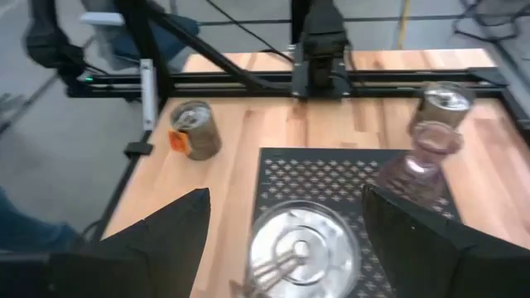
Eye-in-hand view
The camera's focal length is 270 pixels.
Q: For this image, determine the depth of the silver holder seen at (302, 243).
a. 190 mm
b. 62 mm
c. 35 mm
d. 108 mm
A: a. 190 mm
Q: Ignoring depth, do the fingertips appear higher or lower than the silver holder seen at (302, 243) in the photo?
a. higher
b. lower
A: a. higher
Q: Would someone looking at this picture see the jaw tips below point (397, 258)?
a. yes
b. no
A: b. no
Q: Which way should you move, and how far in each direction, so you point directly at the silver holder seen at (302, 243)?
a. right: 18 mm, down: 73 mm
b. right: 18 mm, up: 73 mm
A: a. right: 18 mm, down: 73 mm
